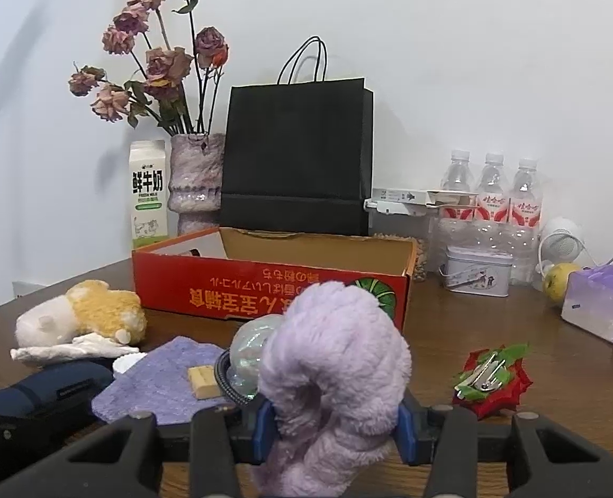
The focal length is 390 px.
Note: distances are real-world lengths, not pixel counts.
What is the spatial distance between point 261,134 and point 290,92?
8.8 centimetres

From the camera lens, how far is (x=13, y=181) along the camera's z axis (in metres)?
1.049

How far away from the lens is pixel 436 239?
0.624 m

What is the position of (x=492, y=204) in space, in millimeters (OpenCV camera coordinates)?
(310, -82, 607)

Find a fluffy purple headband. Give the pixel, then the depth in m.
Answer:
(334, 371), 0.105 m

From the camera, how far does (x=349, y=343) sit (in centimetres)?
10.8

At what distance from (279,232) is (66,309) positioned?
39.8 cm

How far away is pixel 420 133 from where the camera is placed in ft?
2.222

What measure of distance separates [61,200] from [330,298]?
113.4 centimetres

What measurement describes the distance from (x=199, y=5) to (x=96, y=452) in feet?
3.125

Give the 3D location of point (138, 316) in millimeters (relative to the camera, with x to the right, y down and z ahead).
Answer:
(-159, 60, 343)

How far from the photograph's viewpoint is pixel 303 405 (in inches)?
4.60

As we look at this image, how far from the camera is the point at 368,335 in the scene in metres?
0.110

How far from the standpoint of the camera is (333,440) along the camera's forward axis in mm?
114

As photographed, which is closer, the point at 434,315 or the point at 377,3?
the point at 434,315

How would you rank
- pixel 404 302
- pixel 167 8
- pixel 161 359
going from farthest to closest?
1. pixel 167 8
2. pixel 404 302
3. pixel 161 359

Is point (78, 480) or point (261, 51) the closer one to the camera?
point (78, 480)

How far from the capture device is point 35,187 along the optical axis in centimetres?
101.3
